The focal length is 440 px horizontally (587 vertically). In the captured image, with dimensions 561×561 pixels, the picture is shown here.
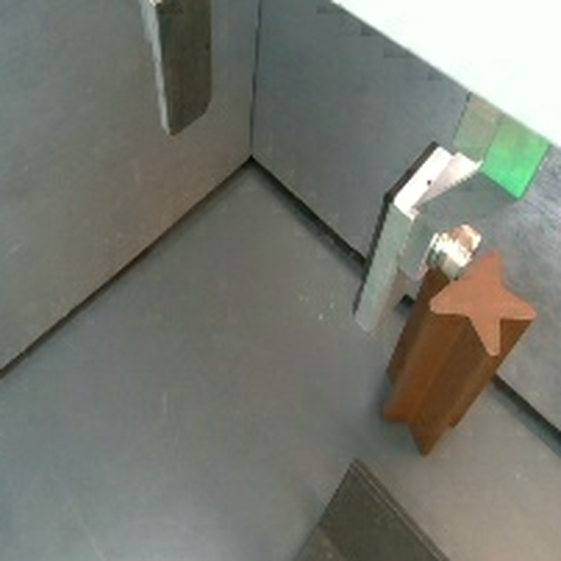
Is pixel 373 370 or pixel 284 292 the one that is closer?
pixel 373 370

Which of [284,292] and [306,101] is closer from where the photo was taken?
[284,292]

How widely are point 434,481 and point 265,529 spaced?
0.370ft

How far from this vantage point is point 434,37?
0.245 ft

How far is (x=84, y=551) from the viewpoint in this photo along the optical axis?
24.9cm

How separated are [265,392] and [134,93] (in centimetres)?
20.5

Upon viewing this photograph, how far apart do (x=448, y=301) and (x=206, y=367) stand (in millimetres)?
167

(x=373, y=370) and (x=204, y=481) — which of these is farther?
(x=373, y=370)

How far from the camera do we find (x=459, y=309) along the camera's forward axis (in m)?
0.229

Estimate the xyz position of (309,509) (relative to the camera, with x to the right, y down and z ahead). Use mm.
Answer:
(18, 108, 274)

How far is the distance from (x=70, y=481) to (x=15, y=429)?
0.051 m

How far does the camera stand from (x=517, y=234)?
316mm

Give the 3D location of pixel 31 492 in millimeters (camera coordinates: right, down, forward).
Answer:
(-158, 101, 261)

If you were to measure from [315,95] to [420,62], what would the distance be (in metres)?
0.087

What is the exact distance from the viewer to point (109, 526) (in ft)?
0.843

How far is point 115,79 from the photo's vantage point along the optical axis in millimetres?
329

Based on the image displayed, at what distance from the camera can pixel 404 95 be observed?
350mm

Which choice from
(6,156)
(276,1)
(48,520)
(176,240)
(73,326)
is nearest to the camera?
(48,520)

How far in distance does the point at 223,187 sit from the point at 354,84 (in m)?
0.131

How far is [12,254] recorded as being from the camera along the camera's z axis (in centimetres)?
29.2

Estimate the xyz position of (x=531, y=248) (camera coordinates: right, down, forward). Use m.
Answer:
(0.171, -0.016, 0.312)

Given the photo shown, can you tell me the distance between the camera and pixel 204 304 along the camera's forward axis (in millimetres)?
339

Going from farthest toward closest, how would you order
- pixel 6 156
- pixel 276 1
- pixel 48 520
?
pixel 276 1 → pixel 6 156 → pixel 48 520
